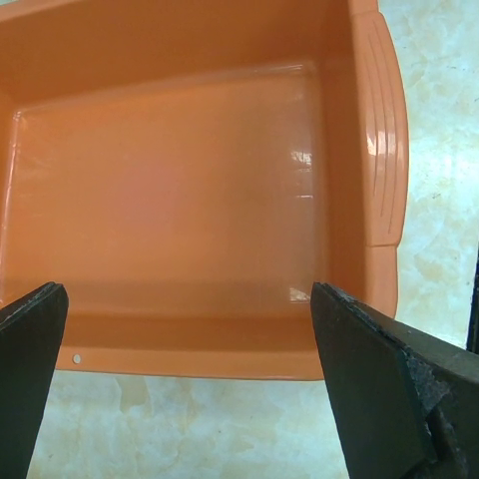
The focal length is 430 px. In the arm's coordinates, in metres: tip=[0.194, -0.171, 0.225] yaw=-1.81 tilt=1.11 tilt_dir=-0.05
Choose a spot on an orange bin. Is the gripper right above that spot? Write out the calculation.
Orange bin: at (146, 152)
Going straight down, the gripper lands at: (281, 315)
Offset right in the image ≈ -0.118 m
Offset up in the image ≈ 0.151 m
Image right, in the arm's axes = (cos(yaw), sin(yaw)) = (cos(-1.81), sin(-1.81)) = (-0.237, -0.972)
Image up, in the arm's axes = (-sin(yaw), cos(yaw)) = (0.972, -0.237)
Move = offset right * image right + offset up * image up = -0.118 * (-0.237, -0.972) + 0.151 * (0.972, -0.237) = (0.175, 0.079) m
Target = tip + move = (0.194, -0.171) + (0.175, 0.079) = (0.369, -0.092) m
Length of the move = sqrt(0.175^2 + 0.079^2) = 0.192 m
Lined up (within 0.02 m)? 0.192 >= 0.02, so no
